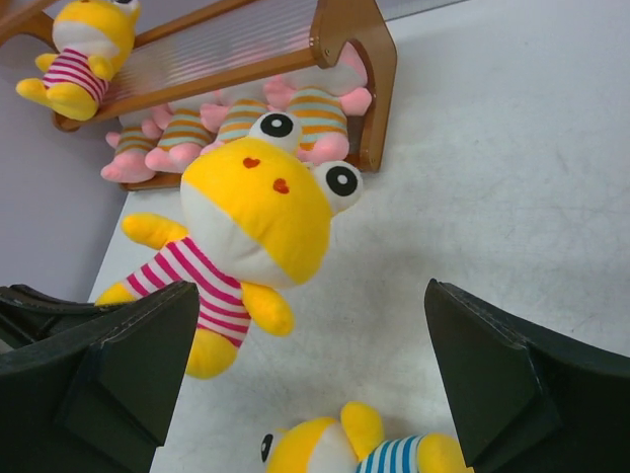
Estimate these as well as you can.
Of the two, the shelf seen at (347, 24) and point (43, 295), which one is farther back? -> The shelf seen at (347, 24).
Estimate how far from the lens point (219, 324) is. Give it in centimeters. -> 27.2cm.
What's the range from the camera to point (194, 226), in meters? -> 0.264m.
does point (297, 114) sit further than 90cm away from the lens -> No.
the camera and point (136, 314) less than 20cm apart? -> Yes.
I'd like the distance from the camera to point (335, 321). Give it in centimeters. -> 44.0cm.
